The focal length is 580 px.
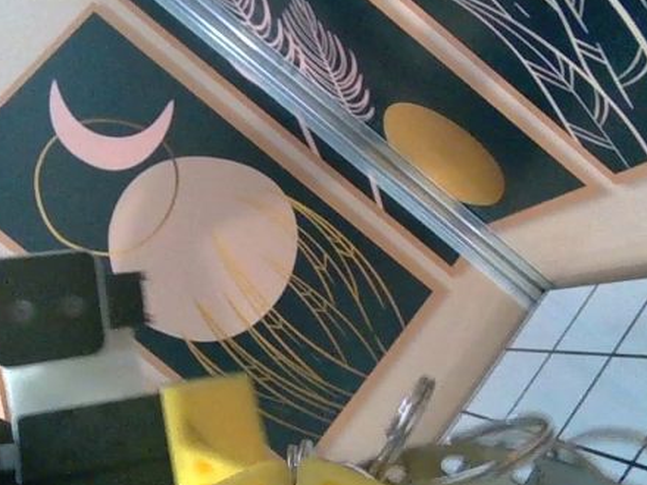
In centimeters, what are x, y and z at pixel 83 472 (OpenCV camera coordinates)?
(-8.2, 7.9, 18.8)

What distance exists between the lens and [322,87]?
31.29 inches

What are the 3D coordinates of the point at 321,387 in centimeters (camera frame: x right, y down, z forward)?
(-0.4, 19.5, 77.4)

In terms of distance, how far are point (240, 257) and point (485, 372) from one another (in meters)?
0.362

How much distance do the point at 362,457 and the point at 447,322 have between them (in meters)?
0.220

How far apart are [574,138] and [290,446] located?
496mm

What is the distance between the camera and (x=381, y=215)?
826mm

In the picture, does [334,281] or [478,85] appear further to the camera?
[334,281]

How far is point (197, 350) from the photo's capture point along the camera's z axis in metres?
0.752

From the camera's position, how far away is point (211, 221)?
781 mm

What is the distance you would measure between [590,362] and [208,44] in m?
0.623

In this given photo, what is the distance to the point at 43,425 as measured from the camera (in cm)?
19.2

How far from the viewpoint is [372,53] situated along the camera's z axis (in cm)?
66.1

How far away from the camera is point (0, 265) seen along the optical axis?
0.207 metres

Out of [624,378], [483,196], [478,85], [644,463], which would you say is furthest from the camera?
[483,196]

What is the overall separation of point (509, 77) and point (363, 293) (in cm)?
35.5

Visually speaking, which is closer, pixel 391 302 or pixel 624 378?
pixel 624 378

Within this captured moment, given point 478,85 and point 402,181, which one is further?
point 402,181

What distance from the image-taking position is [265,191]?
0.801m

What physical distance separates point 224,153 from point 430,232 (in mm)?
308

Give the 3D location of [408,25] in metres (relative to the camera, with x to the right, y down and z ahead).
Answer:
(0.081, -0.210, 0.585)

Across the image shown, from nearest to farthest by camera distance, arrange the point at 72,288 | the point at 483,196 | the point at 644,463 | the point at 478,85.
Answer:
1. the point at 72,288
2. the point at 644,463
3. the point at 478,85
4. the point at 483,196

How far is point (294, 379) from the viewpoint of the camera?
2.523 ft
